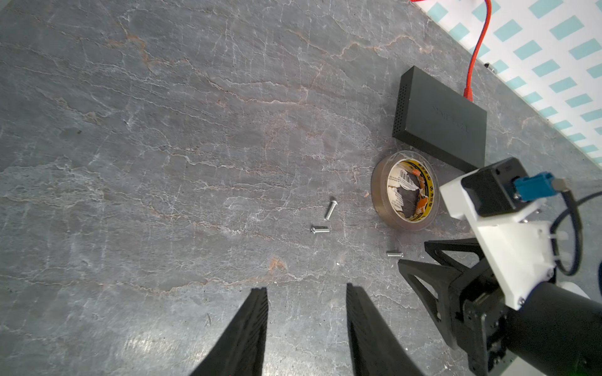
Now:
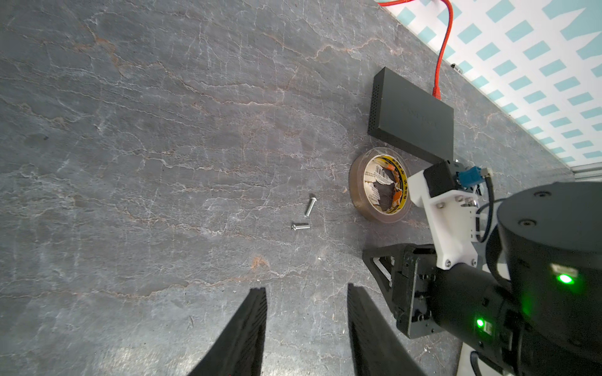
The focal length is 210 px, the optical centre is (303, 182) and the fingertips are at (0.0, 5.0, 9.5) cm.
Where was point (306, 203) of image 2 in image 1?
[326, 206]
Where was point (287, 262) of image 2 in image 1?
[305, 265]
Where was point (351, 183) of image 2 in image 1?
[374, 187]
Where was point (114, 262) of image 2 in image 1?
[138, 255]
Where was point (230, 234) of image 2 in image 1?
[249, 234]
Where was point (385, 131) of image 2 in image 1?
[412, 134]
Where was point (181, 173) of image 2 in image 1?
[203, 170]
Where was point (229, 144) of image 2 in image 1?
[251, 142]
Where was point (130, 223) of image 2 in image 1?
[154, 218]
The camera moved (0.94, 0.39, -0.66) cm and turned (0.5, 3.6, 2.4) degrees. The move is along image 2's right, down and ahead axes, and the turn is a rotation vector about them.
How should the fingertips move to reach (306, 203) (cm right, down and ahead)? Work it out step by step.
In image 1: (326, 206)
Lens distortion: small
Without the rotation = (326, 206) rotated by (-0.5, -3.6, -2.4) degrees = (314, 207)
Disparity in x = 314 - 306 = 8 px, too small to triangulate
Depth ≈ 26.2 cm
Right of the camera ≈ 0.4 cm
Down from the camera ≈ 2.4 cm
Offset = (right, down, depth) - fingertips = (0.4, 2.4, 26.2) - (0.0, 5.0, 9.5) = (0.4, -2.6, 16.7) cm
If I closed now, would that point be between the fingertips? no
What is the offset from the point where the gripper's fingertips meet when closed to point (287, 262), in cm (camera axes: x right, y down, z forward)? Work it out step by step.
In image 1: (305, 265)
Lens distortion: small
Without the rotation = (305, 265) rotated by (-0.5, -3.6, -2.4) degrees = (295, 267)
Disparity in x = 295 - 287 = 8 px, too small to triangulate
Depth ≈ 24.0 cm
Right of the camera ≈ -1.8 cm
Down from the camera ≈ 8.5 cm
Offset = (right, down, depth) - fingertips = (-1.8, 8.5, 24.0) - (0.0, 5.0, 9.5) = (-1.8, 3.5, 14.5) cm
If I closed now, would that point be between the fingertips? no
